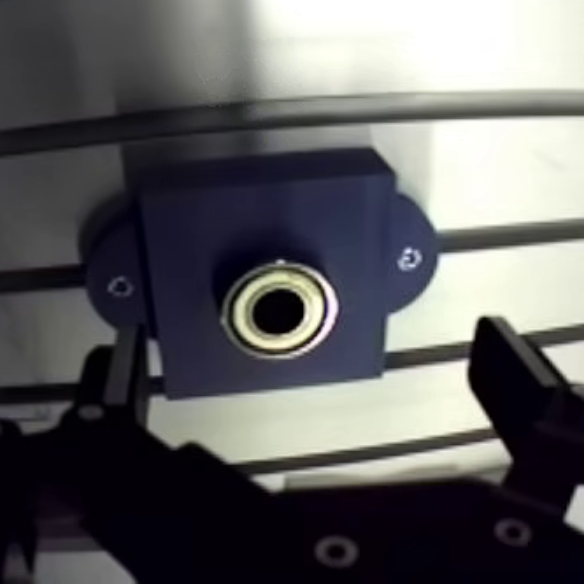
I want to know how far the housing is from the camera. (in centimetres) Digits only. 19.3
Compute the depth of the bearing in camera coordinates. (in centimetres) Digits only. 19.5
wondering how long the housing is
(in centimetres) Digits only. 11.8
